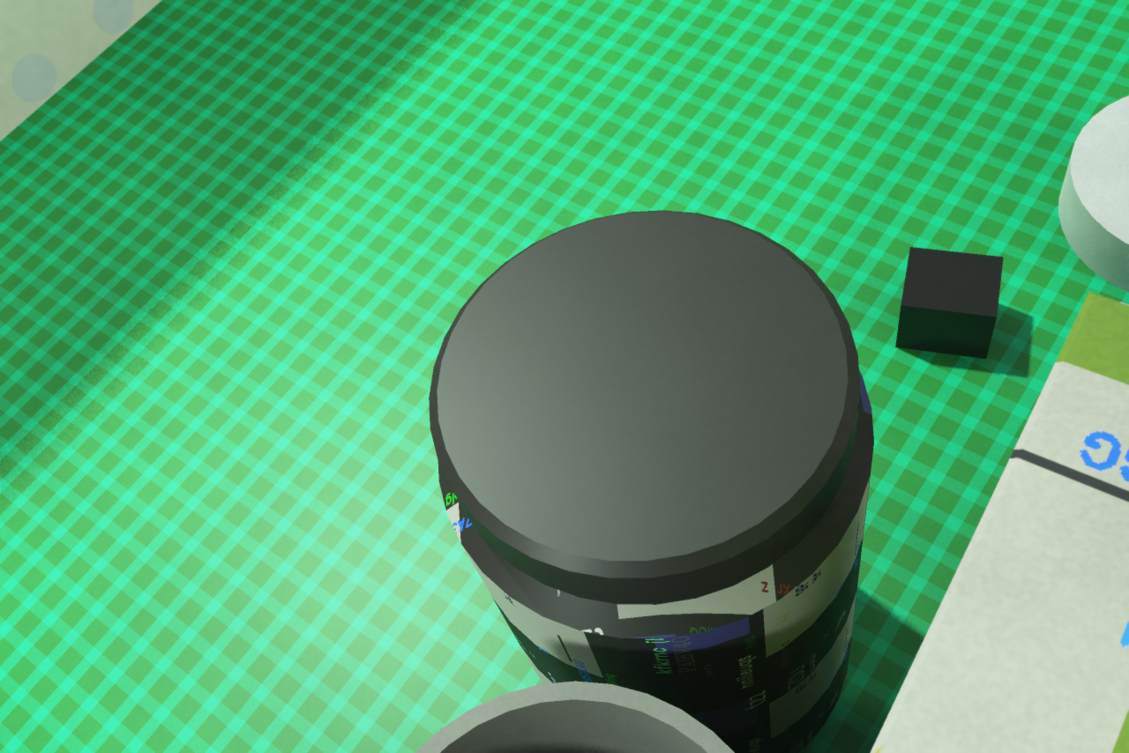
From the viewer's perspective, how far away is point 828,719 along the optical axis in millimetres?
289

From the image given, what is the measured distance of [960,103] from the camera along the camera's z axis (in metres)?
0.389

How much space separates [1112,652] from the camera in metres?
0.113

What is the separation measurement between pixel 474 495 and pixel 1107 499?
9.8 centimetres

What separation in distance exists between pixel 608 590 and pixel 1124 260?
0.224 meters

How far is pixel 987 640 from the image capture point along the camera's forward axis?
11.6cm

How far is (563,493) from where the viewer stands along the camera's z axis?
18.5cm

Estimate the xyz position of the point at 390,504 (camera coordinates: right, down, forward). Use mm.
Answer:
(-51, 38, 343)

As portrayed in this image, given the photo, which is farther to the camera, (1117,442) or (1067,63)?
(1067,63)

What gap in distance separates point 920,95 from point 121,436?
11.34 inches

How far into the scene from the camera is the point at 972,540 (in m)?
0.122

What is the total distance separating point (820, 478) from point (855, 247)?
0.200 metres

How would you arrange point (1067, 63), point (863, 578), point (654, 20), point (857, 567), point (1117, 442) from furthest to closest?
1. point (654, 20)
2. point (1067, 63)
3. point (863, 578)
4. point (857, 567)
5. point (1117, 442)

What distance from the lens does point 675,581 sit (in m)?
0.179

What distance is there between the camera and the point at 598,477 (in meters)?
0.186

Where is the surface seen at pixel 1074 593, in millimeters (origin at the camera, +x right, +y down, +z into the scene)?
(51, 22, 117)

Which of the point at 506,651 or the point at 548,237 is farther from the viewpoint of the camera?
the point at 506,651
